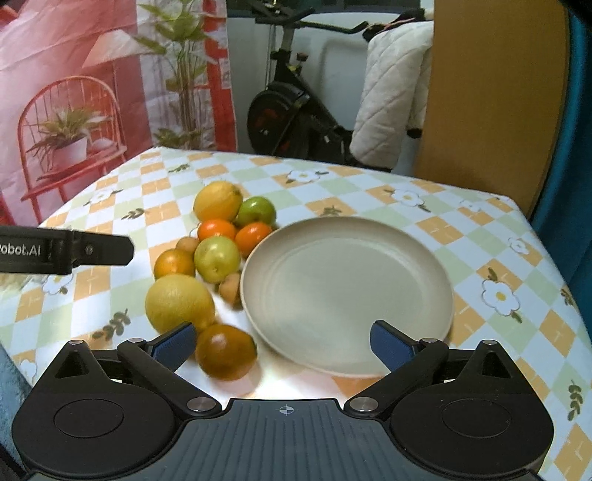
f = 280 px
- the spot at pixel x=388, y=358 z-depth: 10.8 centimeters.
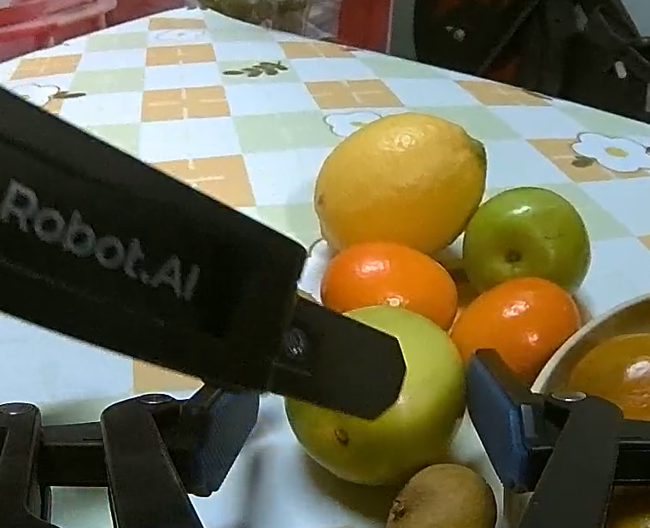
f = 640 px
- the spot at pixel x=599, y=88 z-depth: 105.7 centimeters.
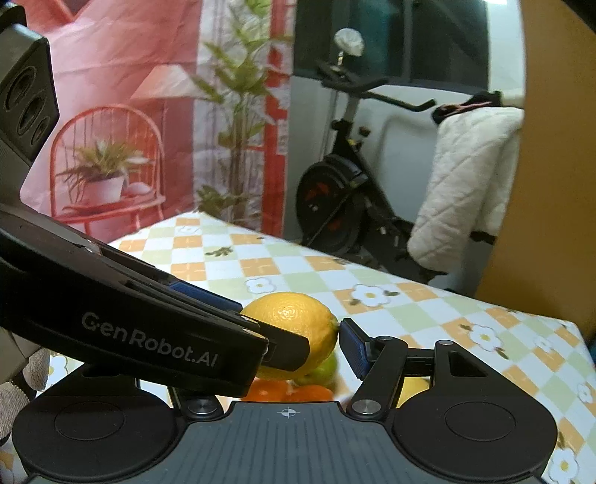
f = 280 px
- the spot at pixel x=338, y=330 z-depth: 14.3 centimeters.
